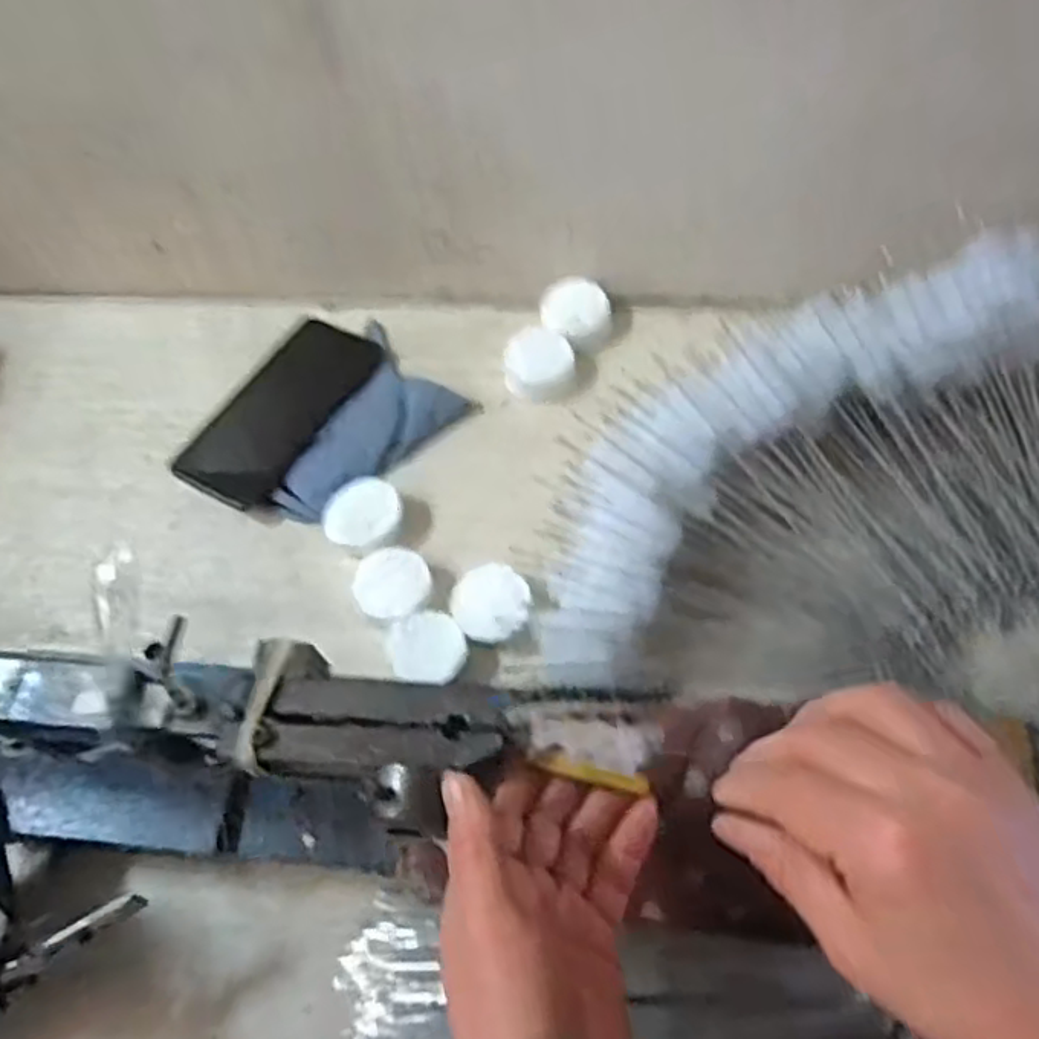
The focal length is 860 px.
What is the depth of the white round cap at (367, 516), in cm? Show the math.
Edge pixels: (321, 516), (402, 516)
Real size ≈ 5.3 cm
Apparent size = 402 − 321 = 81 px
Distance from the camera = focal length × real size / apparent size = 860 × 5.3 / 81 = 56.3 cm
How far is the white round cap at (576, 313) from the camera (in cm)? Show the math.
Edge pixels: (538, 313), (613, 313)
Real size ≈ 5.4 cm
Apparent size = 613 − 538 = 75 px
Distance from the camera = focal length × real size / apparent size = 860 × 5.4 / 75 = 61.9 cm
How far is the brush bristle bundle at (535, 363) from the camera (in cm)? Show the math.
Edge pixels: (538, 325), (538, 402)
Real size ≈ 5.5 cm
Apparent size = 402 − 325 = 77 px
Distance from the camera = focal length × real size / apparent size = 860 × 5.5 / 77 = 61.4 cm
